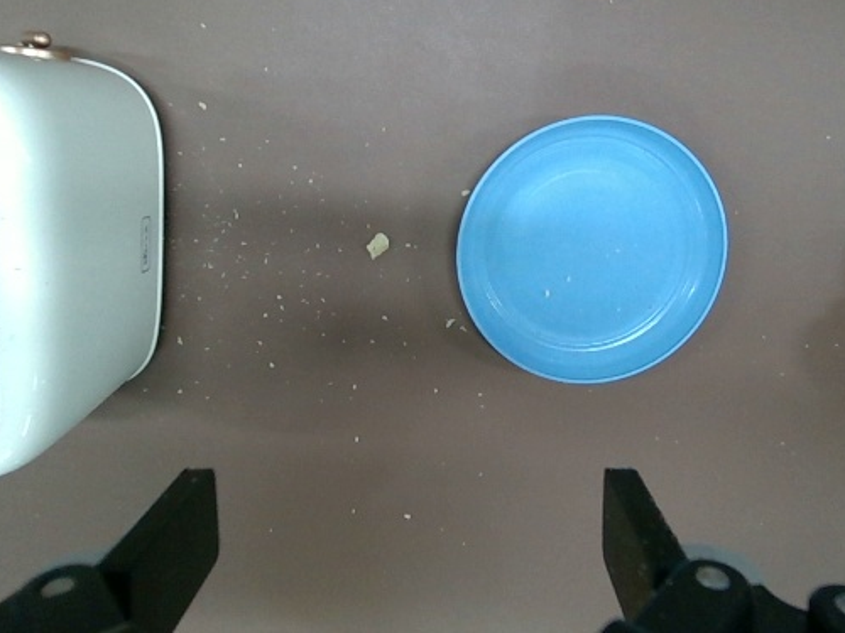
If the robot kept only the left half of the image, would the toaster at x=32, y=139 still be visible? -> yes
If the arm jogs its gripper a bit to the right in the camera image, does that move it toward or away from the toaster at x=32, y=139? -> away from
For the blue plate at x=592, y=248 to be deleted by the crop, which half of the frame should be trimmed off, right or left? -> right
